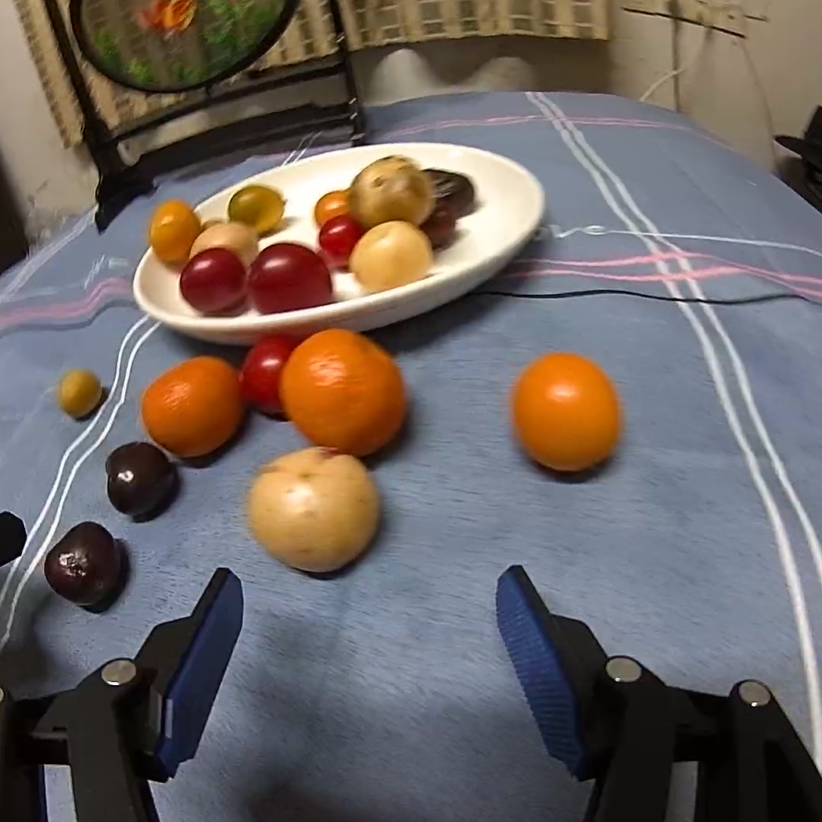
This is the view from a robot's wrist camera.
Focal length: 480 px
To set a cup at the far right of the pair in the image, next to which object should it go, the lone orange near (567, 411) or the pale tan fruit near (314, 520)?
the lone orange
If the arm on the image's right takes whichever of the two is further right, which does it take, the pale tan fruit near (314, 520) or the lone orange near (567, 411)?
the lone orange
